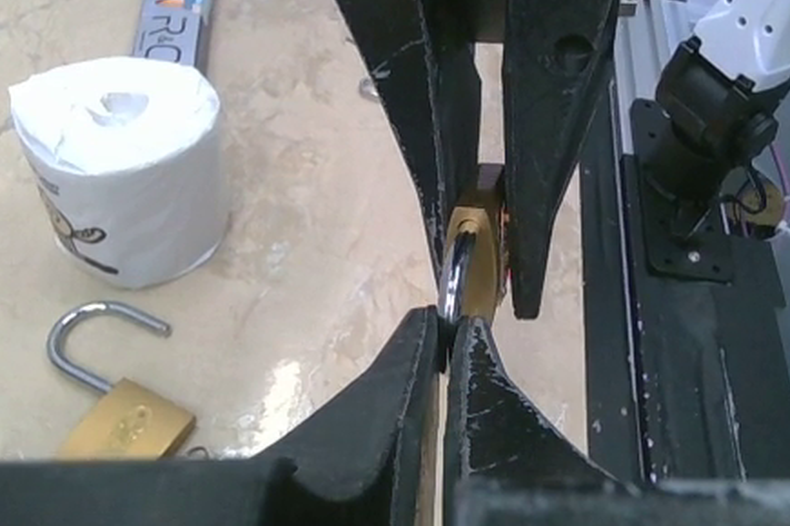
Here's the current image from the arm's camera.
gripper aperture needed for the white roll? I need it in centimeters.
=> 10.4 cm.
The white roll at [118, 175] from the shackle at [454, 289], distance? I need it in centimeters.
=> 31.2 cm.
